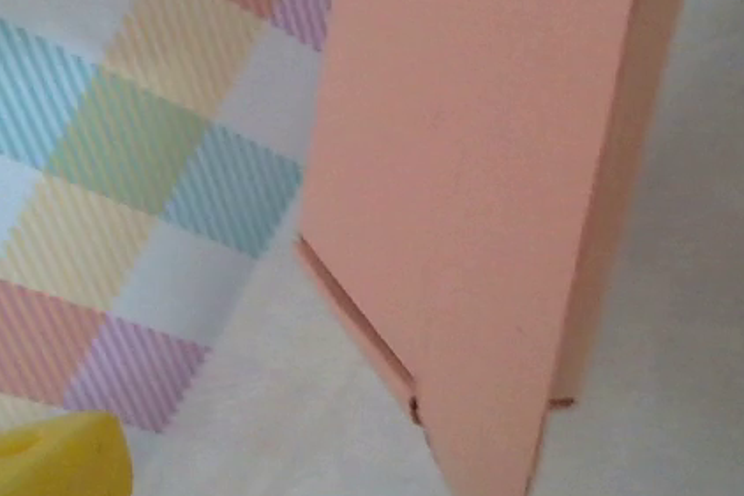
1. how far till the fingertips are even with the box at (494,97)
4.7 cm
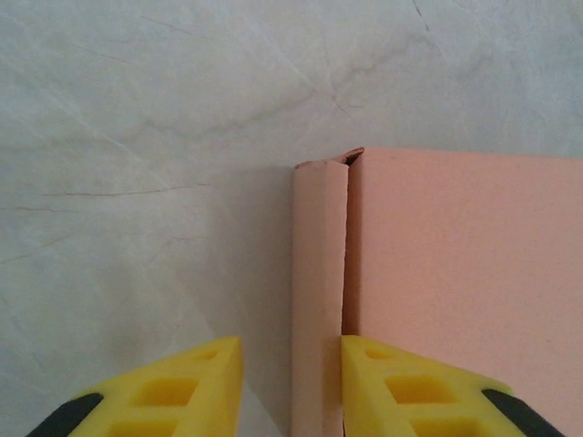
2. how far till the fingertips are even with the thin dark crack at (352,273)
1.3 cm
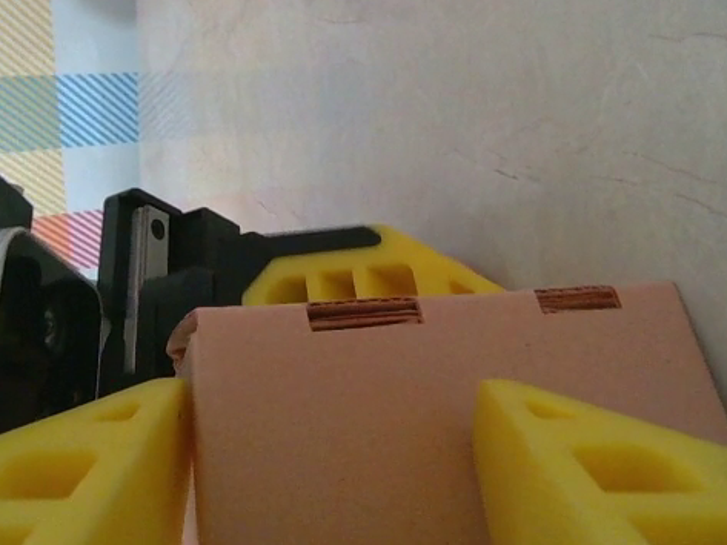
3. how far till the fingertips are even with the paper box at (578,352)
1.8 cm
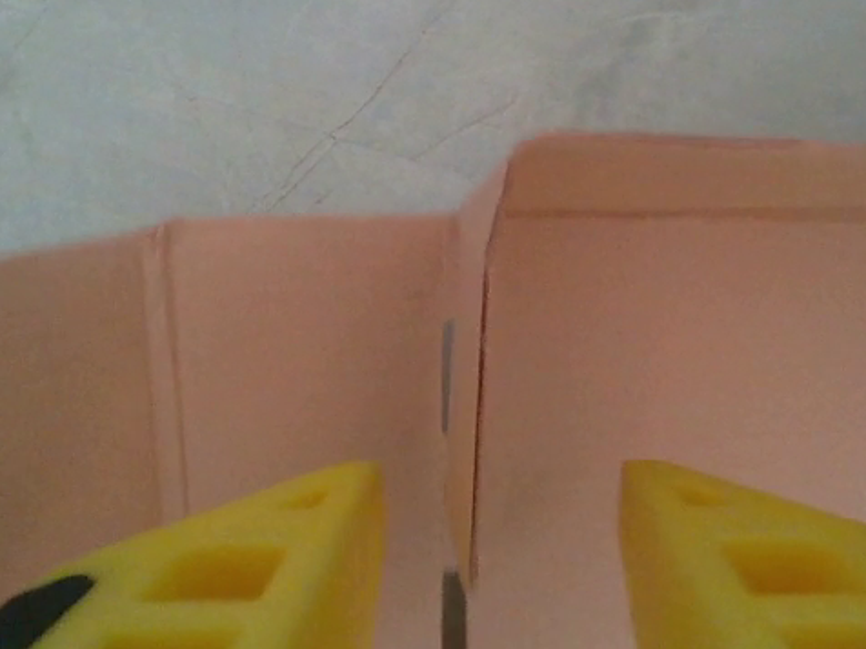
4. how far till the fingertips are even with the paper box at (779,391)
5.1 cm
